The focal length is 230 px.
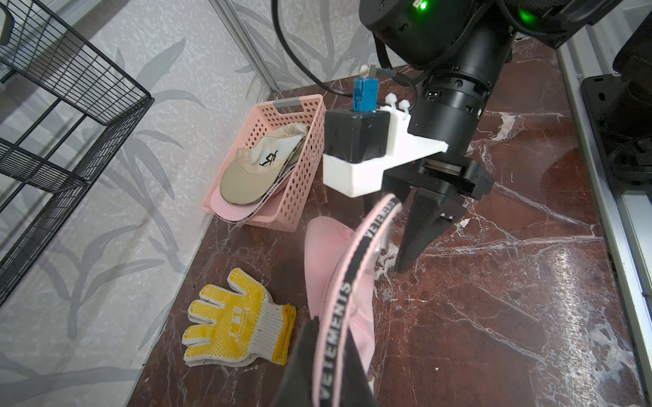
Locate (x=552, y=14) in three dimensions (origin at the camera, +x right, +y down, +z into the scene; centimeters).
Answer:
(14.4, -11.2, 14.4)

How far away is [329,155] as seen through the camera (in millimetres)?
143

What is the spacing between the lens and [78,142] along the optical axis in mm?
383

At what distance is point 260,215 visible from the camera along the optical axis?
42.3 cm

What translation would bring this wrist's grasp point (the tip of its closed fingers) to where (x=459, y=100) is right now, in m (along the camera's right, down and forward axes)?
(0.104, -0.124, 0.082)

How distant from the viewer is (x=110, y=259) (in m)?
0.44

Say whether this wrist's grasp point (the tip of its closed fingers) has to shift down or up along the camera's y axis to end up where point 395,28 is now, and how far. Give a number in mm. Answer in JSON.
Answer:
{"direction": "up", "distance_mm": 155}

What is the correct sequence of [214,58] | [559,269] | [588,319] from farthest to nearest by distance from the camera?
[214,58] → [559,269] → [588,319]

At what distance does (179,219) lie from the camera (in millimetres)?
550

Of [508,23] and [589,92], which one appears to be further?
[589,92]

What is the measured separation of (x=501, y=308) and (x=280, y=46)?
0.78 metres

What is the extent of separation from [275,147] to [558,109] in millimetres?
511

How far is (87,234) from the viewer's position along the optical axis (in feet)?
1.34

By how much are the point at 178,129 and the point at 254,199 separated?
0.31 meters

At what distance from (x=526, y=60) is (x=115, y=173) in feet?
2.71

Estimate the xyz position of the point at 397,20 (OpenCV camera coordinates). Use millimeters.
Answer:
(45, -106, 142)

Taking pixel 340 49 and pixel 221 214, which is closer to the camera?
pixel 221 214

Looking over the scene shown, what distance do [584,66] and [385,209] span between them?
1.860ft

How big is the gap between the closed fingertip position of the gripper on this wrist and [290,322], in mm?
315

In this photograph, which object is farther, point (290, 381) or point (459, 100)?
point (459, 100)

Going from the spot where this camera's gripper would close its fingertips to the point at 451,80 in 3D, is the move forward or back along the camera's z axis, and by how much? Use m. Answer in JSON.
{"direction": "forward", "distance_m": 0.084}

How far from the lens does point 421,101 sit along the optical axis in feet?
0.64

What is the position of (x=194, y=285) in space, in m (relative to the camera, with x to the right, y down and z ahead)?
(-0.288, 0.172, 0.506)

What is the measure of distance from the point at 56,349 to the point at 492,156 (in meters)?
0.79

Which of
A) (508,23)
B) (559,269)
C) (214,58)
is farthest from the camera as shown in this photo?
(214,58)

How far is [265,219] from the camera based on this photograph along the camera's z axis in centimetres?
40.0

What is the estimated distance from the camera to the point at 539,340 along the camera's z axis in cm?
26.5
